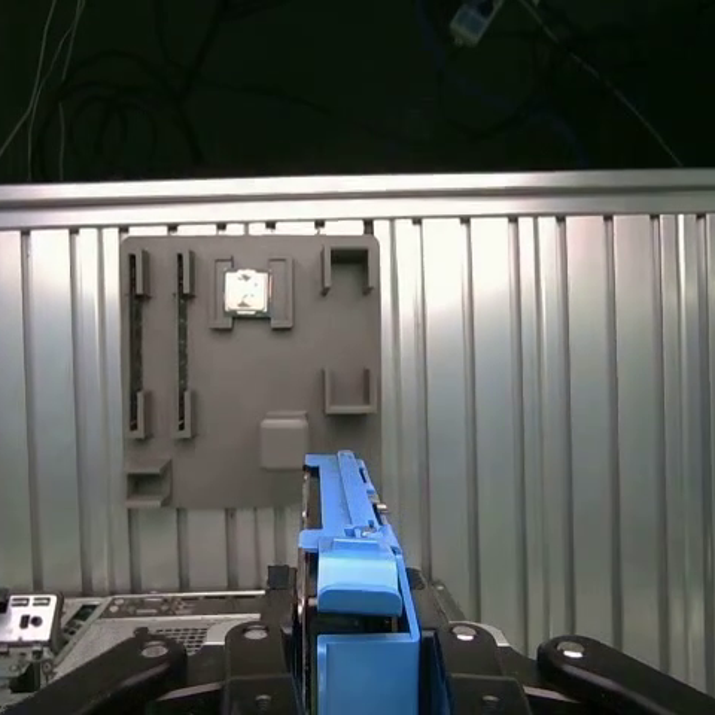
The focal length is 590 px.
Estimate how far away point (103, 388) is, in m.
0.480
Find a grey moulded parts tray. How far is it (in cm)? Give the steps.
Location: (252, 331)
Opposite edges: (250, 236), (250, 507)
Span in pixels = 507 - 236 = 271 px
Physical span ≈ 21.7 cm
Depth = focal length * physical span / span in pixels = 590 * 21.7 / 271 = 47.2 cm
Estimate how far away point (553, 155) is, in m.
1.323
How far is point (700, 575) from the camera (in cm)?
49.0
